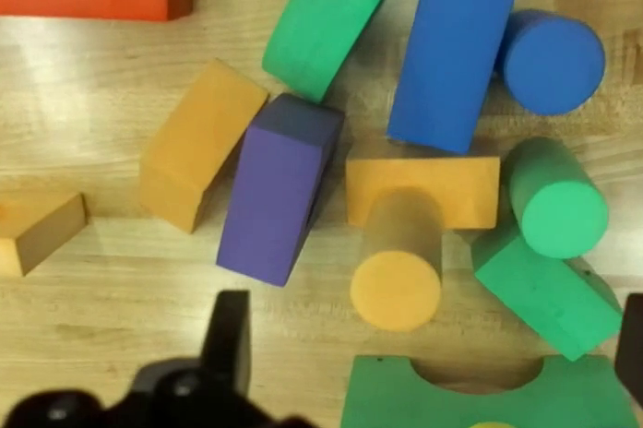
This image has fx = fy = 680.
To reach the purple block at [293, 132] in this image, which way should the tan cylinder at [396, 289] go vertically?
up
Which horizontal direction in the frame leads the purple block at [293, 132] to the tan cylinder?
right
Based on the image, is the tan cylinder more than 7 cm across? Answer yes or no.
no
